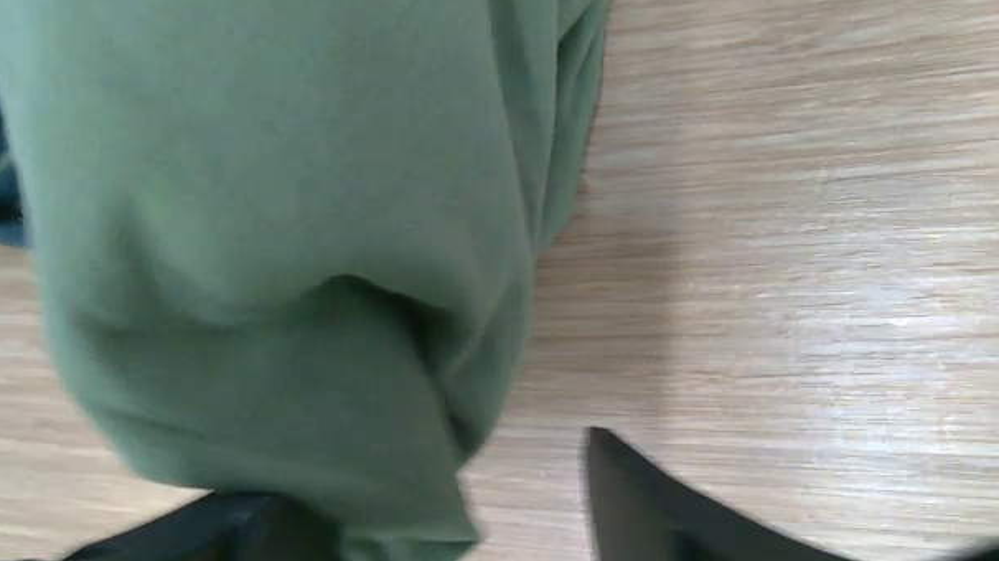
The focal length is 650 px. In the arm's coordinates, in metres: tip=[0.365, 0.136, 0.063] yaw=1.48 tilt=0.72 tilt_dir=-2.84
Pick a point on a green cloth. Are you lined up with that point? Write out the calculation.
Green cloth: pixel (300, 175)
Spot straight below the gripper: (461, 441)
Error right in the image ~ -0.013 m
Error up in the image ~ 0.056 m
Image right, in the arm's axes = (cos(yaw), sin(yaw)) = (cos(1.48), sin(1.48)) = (0.091, 0.996)
Image up, in the arm's axes = (-sin(yaw), cos(yaw)) = (-0.996, 0.091)
Move = error right * image right + error up * image up = -0.013 * (0.091, 0.996) + 0.056 * (-0.996, 0.091) = (-0.057, -0.008) m
Goal = tip + move = (0.365, 0.136) + (-0.057, -0.008) = (0.308, 0.128) m
Length of the move = sqrt((-0.057)**2 + (-0.008)**2) = 0.058 m
Lined up (within 0.02 m)? 0.058 >= 0.02, so no
